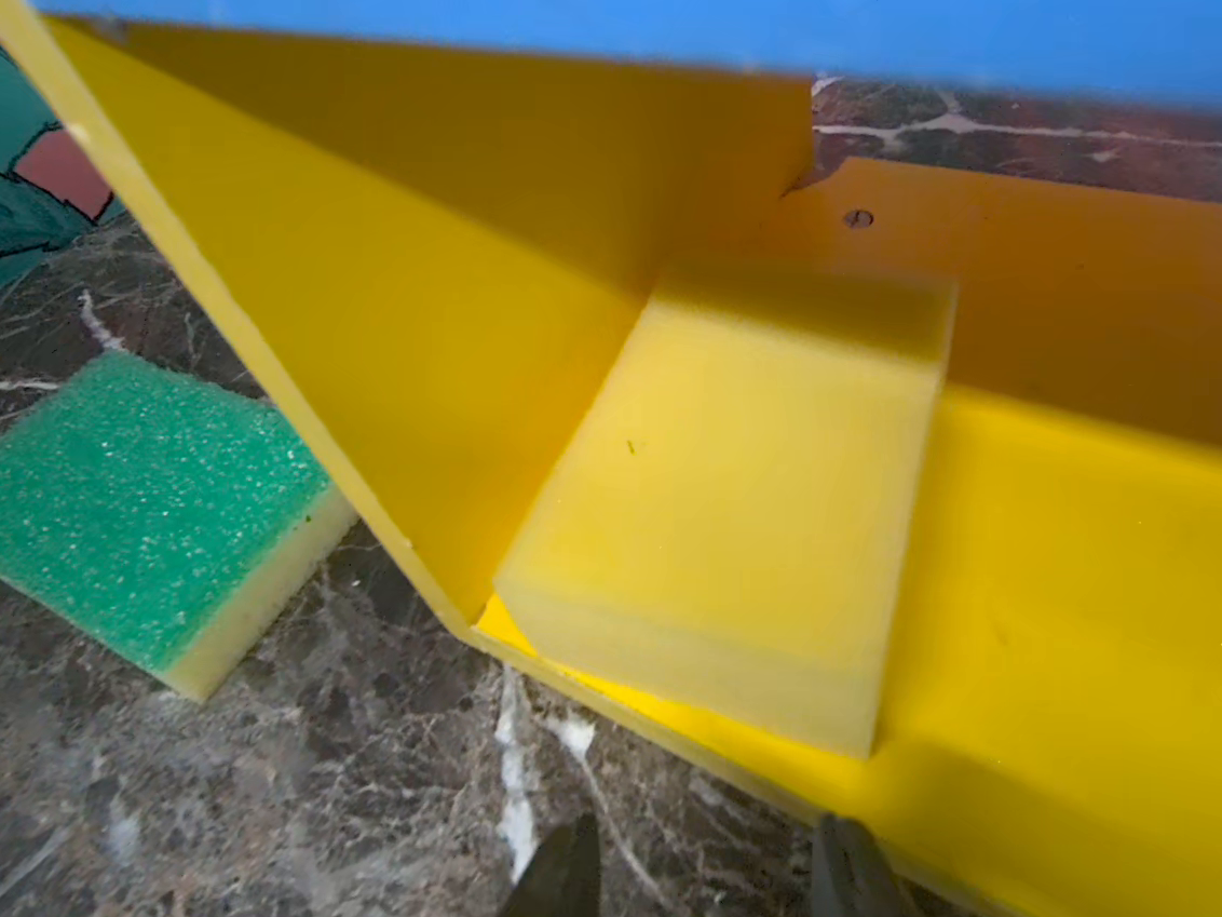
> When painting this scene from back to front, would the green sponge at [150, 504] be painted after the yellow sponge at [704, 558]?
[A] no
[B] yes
A
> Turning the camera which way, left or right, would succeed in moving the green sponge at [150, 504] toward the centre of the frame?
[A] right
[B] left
B
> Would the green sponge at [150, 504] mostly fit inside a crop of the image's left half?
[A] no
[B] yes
B
